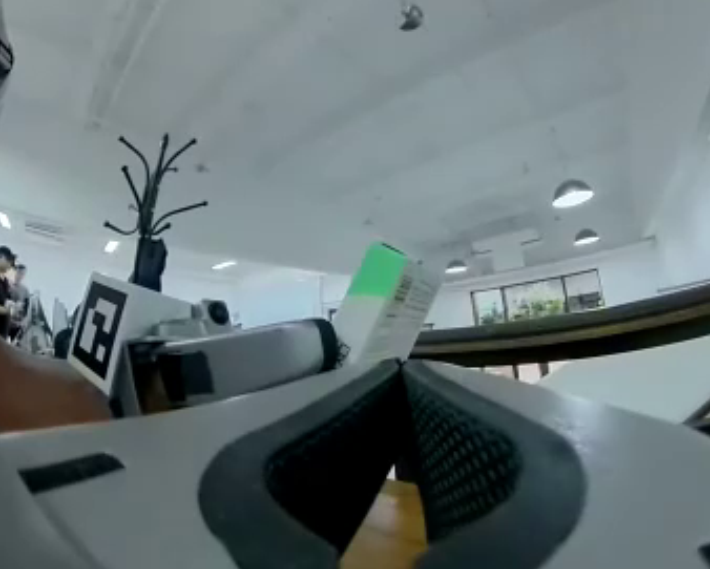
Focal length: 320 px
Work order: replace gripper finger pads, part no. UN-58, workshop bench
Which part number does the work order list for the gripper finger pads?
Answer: UN-58
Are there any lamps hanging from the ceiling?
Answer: Yes, a few dome-shaped ones
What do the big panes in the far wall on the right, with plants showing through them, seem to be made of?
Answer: They seem to be made of clear glass set in dark frames.
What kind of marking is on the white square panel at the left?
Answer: A blocky black-and-white square marker
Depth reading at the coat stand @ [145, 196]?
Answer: 1.16 metres.
